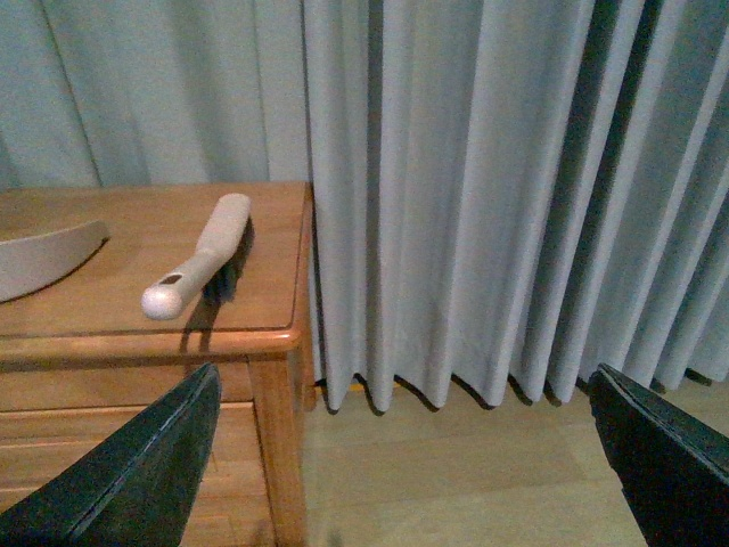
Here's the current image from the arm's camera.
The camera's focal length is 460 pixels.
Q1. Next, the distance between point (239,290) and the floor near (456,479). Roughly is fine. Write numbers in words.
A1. sixty-two centimetres

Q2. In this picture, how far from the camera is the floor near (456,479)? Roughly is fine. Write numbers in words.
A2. eighty-five centimetres

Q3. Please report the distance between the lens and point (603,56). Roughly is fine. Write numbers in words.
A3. sixty-three centimetres

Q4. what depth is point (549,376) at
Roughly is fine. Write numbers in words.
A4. one hundred one centimetres

